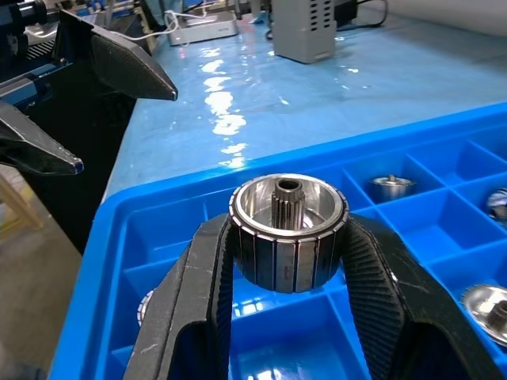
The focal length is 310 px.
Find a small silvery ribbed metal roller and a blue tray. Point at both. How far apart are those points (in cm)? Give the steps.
Small silvery ribbed metal roller: at (289, 217), depth ≈ 9.1 cm
Blue tray: at (296, 336), depth ≈ 16.8 cm
Offset in the image plane ≈ 7.2 cm
Depth offset = 16.8 − 9.1 = 7.7 cm
Total distance = √(offset in the image plane² + depth offset²) = √(7.2² + 7.7²) = 10.5 cm
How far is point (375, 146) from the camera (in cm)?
23.3
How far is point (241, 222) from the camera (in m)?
0.085
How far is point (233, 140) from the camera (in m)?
0.386
